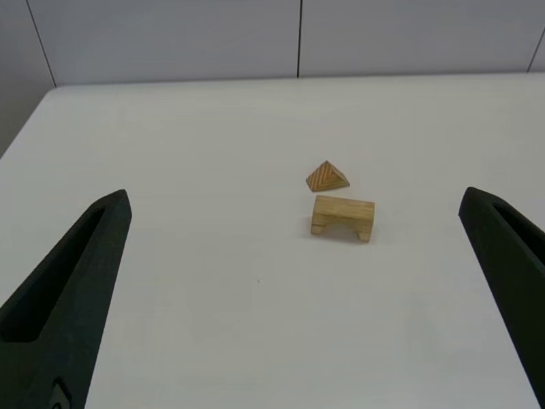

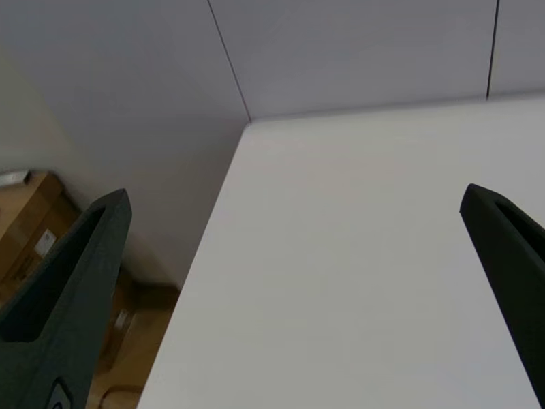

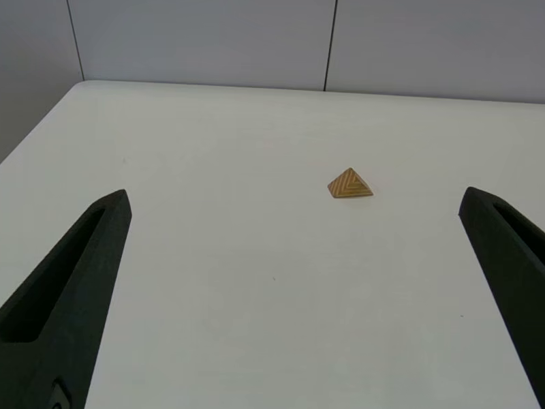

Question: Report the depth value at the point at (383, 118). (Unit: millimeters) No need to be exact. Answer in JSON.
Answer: {"answer_mm": 660}

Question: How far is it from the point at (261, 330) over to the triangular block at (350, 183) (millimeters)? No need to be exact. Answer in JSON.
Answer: {"answer_mm": 213}

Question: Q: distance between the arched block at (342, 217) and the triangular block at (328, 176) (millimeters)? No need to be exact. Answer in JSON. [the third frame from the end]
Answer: {"answer_mm": 85}

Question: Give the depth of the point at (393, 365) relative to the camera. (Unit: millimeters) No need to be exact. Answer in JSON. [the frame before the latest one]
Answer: {"answer_mm": 447}

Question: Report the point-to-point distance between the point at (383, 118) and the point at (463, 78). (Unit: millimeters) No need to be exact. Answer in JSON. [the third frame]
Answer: {"answer_mm": 177}

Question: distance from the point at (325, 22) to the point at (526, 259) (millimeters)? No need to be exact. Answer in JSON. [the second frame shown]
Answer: {"answer_mm": 626}

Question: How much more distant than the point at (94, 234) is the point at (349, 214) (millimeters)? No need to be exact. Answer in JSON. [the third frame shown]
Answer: {"answer_mm": 372}

